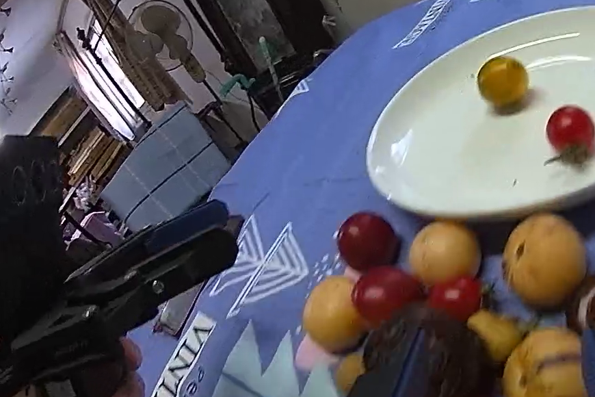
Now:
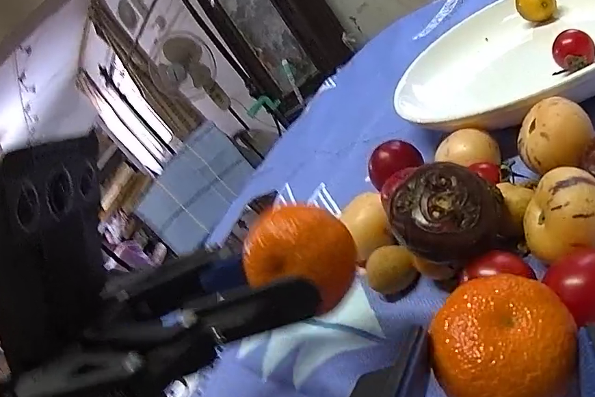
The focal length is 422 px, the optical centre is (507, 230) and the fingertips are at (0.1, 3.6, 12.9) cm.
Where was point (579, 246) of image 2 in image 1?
out of view
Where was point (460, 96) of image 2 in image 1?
[442, 169]
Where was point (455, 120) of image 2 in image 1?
[434, 213]
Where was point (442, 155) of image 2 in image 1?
[419, 258]
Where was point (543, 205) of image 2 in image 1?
[525, 367]
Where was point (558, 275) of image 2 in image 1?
out of view
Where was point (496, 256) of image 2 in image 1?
out of view
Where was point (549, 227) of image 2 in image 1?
out of view
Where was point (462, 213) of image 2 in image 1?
[442, 377]
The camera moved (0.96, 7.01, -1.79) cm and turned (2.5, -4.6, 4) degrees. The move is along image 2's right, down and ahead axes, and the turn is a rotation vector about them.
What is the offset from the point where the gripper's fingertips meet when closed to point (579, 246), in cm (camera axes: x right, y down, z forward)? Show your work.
Same point in image 1: out of view, so can't triangulate
Depth ≈ 15.7 cm
Right of the camera = (x - centre x) × depth / focal length = (579 - 507) × 15.7 / 422 = 2.7 cm
Down from the camera = (y - centre y) × depth / focal length = (246 - 230) × 15.7 / 422 = 0.6 cm
Offset = (right, down, depth) - fingertips = (2.7, 0.6, 15.7) - (0.1, 3.6, 12.9) = (2.6, -3.0, 2.8) cm
Is that point where the fingertips would close? no
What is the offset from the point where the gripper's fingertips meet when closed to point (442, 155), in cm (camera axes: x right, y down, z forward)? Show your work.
Same point in image 1: (419, 258)
Lens distortion: small
With the camera's turn undone = (419, 258) rotated by (-2.5, 4.6, -4) degrees = (456, 281)
Parallax in y = 281 - 155 = 126 px
Pixels from centre = 281 - 230 = 51 px
Depth = (focal length × move down - pixels from centre × move ahead) / parallax = (422 × 7.01 - 51 × (-1.79)) / 126 = (2958.22 - (-91.29)) / 126 = 3049.51 / 126 = 24.2 cm
Right of the camera = (x - centre x) × depth / focal length = (442 - 507) × 24.2 / 422 = -3.7 cm
Down from the camera = (y - centre y) × depth / focal length = (155 - 230) × 24.2 / 422 = -4.3 cm
Offset = (right, down, depth) - fingertips = (-3.7, -4.3, 24.2) - (0.1, 3.6, 12.9) = (-3.8, -7.9, 11.3) cm
Is that point where the fingertips would close? no
